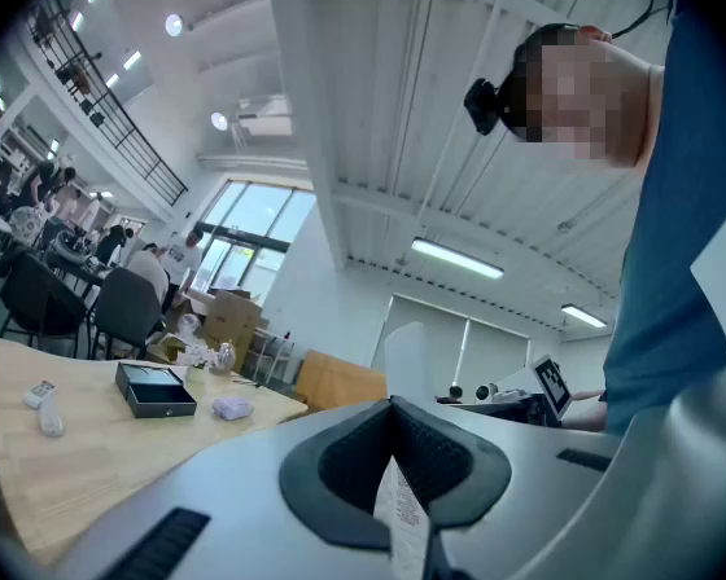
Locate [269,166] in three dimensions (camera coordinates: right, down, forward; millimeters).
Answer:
(-2613, -3482, 4734)

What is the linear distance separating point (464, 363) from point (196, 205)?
7959 mm

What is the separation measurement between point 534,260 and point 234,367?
413.8 centimetres

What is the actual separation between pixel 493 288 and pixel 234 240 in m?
5.765

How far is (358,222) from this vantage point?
2851 millimetres

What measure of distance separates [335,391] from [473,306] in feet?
10.881

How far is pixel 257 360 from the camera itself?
9.166 feet

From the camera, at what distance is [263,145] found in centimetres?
459.5

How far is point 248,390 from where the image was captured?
105.1 cm

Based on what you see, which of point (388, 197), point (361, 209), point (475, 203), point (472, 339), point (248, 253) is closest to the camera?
point (475, 203)

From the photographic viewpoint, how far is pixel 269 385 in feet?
8.824

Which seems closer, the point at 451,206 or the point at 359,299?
the point at 451,206

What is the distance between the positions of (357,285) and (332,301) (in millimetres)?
587

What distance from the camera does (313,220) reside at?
172.12 inches

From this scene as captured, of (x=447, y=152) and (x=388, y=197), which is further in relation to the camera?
(x=388, y=197)

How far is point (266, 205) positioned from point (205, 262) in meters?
2.120

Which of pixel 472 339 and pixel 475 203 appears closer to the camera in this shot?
pixel 475 203

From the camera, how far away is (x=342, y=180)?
2.165 meters

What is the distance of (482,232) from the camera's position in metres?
2.049

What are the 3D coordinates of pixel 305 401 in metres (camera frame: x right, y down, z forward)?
(-0.996, 1.914, 2.997)

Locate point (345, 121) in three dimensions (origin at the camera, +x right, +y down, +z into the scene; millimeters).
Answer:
(-160, -1522, 1466)

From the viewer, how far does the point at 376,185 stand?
6.898ft

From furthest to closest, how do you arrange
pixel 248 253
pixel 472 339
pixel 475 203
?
pixel 248 253 → pixel 472 339 → pixel 475 203
